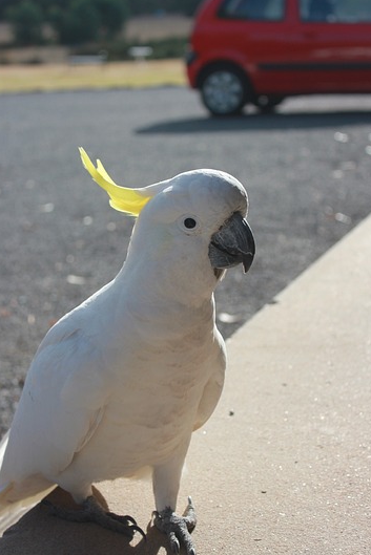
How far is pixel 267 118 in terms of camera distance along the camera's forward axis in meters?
11.2

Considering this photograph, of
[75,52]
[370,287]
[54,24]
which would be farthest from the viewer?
[54,24]

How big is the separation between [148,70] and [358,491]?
23.0m

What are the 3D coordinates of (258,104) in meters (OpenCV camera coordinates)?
(0.96, -2.30, 11.55)

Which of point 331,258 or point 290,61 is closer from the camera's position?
point 331,258

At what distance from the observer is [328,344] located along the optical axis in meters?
3.31

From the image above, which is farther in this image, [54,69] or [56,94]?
[54,69]

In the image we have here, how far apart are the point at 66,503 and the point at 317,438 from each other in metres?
0.78

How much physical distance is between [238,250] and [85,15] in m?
50.1

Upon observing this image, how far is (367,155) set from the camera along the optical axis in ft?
26.1

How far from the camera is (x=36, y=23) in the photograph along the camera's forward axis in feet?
165

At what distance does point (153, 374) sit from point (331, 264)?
2.40 m

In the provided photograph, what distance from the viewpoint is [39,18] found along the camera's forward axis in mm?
51895

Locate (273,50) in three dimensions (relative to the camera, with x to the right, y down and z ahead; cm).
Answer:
(107, -274, 1053)

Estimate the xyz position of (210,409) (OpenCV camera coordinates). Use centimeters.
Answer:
(7, 36, 239)

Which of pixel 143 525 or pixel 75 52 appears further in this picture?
pixel 75 52

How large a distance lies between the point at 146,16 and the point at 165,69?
37.6 meters

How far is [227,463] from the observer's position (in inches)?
102

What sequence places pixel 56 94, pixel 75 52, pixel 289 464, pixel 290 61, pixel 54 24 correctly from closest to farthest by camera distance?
pixel 289 464 → pixel 290 61 → pixel 56 94 → pixel 75 52 → pixel 54 24

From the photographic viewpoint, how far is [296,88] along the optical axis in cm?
1071

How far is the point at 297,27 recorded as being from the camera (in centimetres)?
1046

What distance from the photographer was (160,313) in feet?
6.50

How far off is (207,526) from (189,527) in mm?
49
